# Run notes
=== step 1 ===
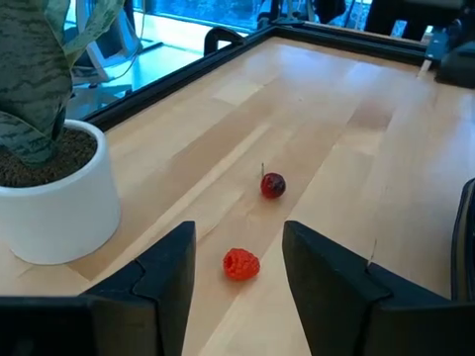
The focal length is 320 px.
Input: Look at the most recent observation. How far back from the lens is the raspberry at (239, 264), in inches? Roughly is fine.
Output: 9 inches or so.
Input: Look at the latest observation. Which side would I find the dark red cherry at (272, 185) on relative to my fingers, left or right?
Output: right
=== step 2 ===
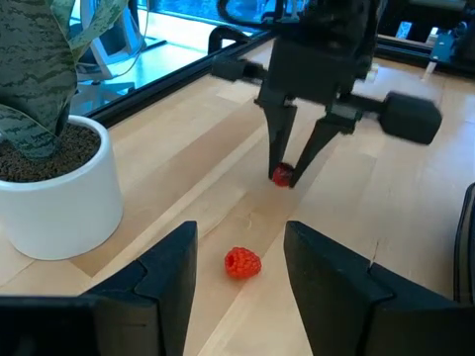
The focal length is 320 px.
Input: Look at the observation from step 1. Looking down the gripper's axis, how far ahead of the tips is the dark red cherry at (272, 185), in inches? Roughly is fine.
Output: About 7 inches, forward only.
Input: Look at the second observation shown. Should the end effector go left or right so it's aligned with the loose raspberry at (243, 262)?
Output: It's right for the loose raspberry at (243, 262).
